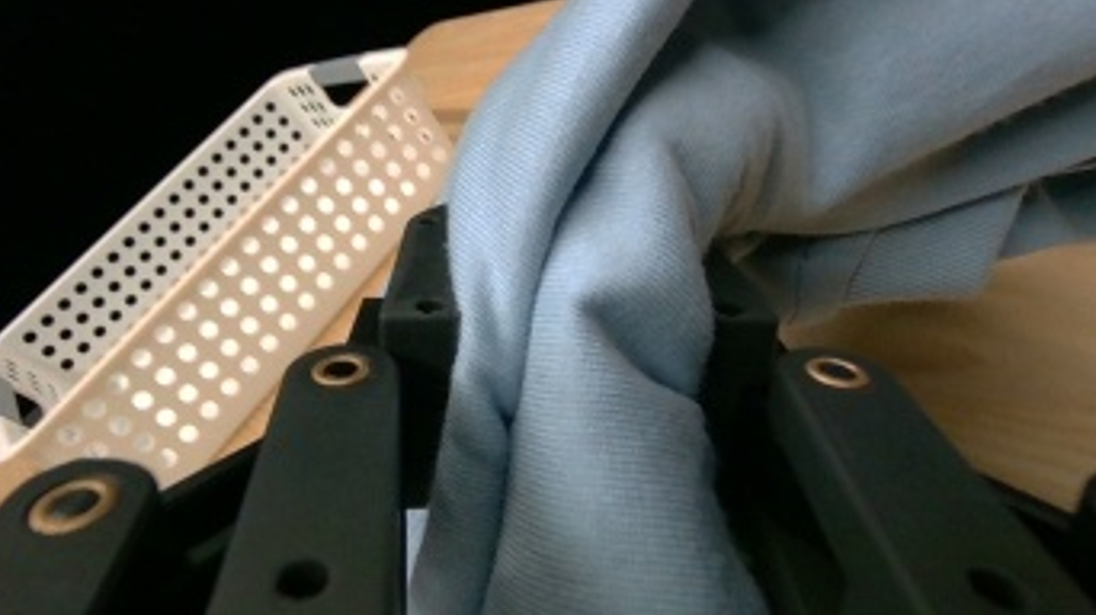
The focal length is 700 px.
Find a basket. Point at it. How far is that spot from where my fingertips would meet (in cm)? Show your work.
Where the fingertips would meet: pixel (531, 270), depth ≈ 11.2 cm
Basket: pixel (129, 369), depth ≈ 33.3 cm
Forward = object depth − fingertip depth = 33.3 − 11.2 = 22.1 cm
Right of the fingertips ≈ -17.5 cm
Down from the fingertips ≈ 6.1 cm
Total distance = √(forward² + right² + down²) = √(22.1² + (-17.5)² + 6.1²) = 28.8 cm
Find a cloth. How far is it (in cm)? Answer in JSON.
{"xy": [834, 91], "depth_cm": 9.5}
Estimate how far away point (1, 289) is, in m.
1.027
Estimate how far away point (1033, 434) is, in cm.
16.9
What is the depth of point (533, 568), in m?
0.069
